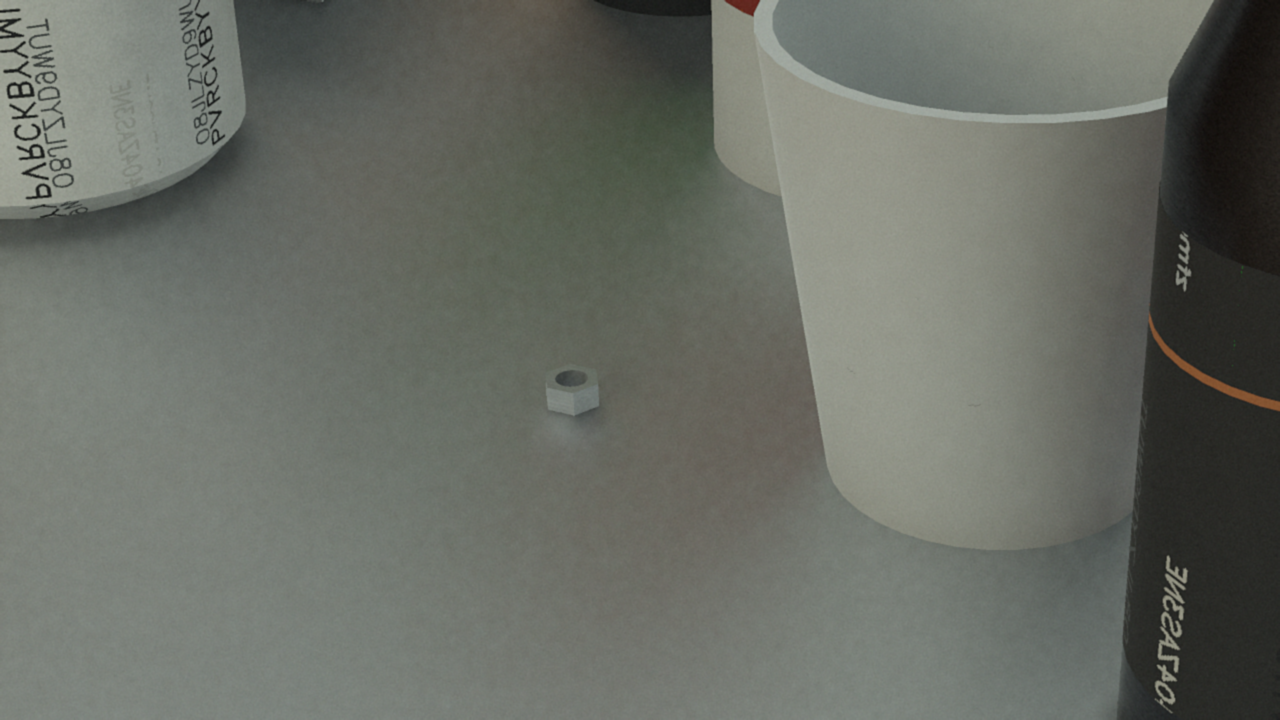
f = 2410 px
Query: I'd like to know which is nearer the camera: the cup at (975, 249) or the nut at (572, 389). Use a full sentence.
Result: In this photo, of the cup at (975, 249) and the nut at (572, 389), the one closer to the camera is the cup.
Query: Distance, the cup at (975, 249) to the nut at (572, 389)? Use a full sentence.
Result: distance from the cup at (975, 249) to the nut at (572, 389) is roughly 10.4 centimetres
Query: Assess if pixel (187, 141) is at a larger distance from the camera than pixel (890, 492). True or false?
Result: True
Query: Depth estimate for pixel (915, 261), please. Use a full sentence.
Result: Pixel (915, 261) has a depth from the camera of 37.5 centimetres.
